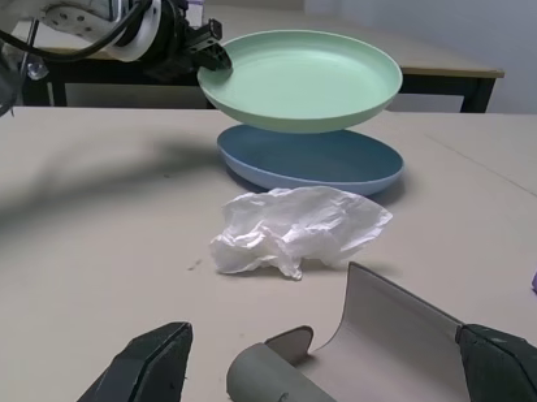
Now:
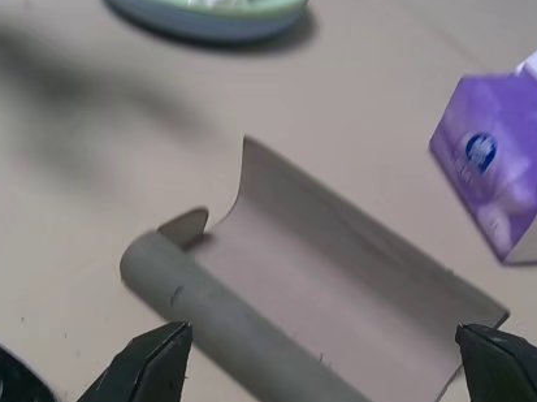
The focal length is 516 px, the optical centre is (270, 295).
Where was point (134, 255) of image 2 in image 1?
[241, 364]
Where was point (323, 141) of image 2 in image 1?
[422, 280]
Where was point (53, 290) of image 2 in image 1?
hidden
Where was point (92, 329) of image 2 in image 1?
out of view
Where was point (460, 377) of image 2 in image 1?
out of view
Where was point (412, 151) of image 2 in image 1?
[515, 292]
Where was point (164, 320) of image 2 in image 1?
out of view
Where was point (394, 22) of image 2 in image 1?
[484, 186]
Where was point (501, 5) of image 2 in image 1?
out of view
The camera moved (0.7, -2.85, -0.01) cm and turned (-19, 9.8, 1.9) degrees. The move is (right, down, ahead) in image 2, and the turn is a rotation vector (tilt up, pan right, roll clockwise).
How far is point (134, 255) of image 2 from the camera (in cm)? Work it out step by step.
In image 1: (241, 364)
Lens distortion: small
Without the rotation = (241, 364) rotated by (19, -9.8, -1.9) degrees = (149, 193)
Parallax in y = 193 - 255 = -62 px
Pixels from centre = 193 - 295 = -102 px
Depth = (focal length * move down - pixels from centre * move ahead) / parallax = (516 * (-2.85) - (-102) * (-0.01)) / (-62) = (-1470.6 - 1.02) / (-62) = -1471.62 / (-62) = 23.7 cm
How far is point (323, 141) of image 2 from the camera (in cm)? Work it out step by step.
In image 1: (422, 280)
Lens distortion: small
Without the rotation = (422, 280) rotated by (19, -9.8, -1.9) degrees = (333, 100)
Parallax in y = 100 - 141 = -41 px
Pixels from centre = 100 - 295 = -195 px
Depth = (focal length * move down - pixels from centre * move ahead) / parallax = (516 * (-2.85) - (-195) * (-0.01)) / (-41) = (-1470.6 - 1.95) / (-41) = -1472.55 / (-41) = 35.9 cm
